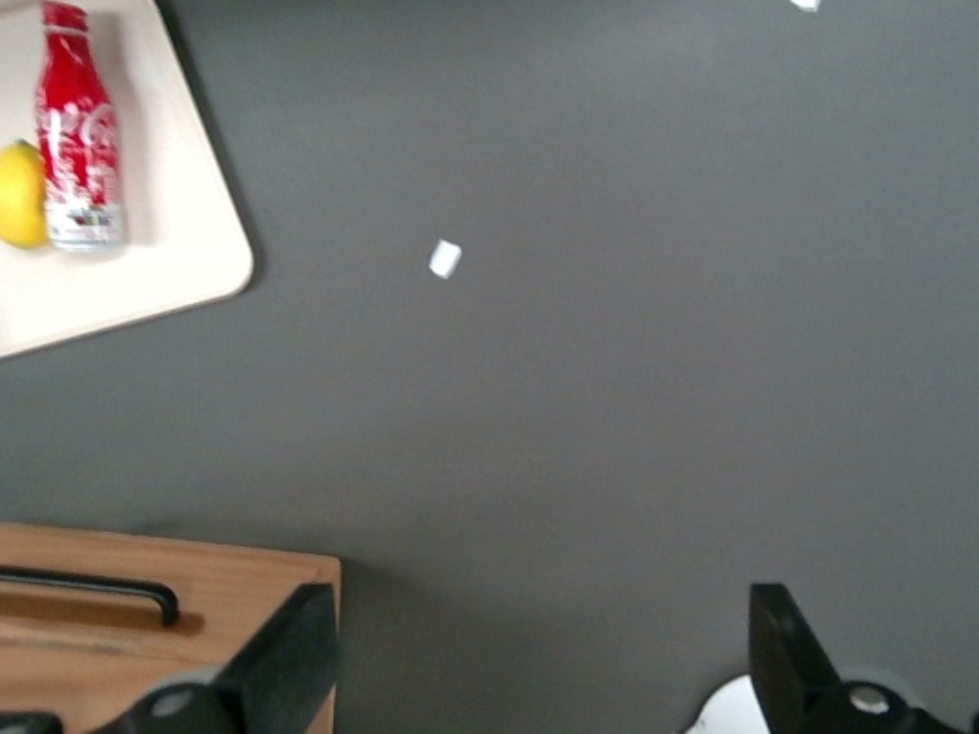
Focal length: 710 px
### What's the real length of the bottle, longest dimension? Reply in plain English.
Physically, the bottle is about 18.9 centimetres in length.

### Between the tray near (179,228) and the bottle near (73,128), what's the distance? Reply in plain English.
Measured point to point, the tray and the bottle are 10.4 centimetres apart.

